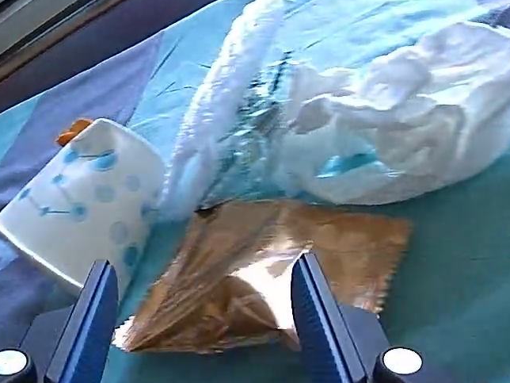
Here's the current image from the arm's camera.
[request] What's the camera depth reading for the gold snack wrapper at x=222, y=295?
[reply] 158 mm
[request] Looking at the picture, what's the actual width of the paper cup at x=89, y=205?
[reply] 78 mm
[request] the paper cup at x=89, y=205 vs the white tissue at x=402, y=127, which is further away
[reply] the paper cup
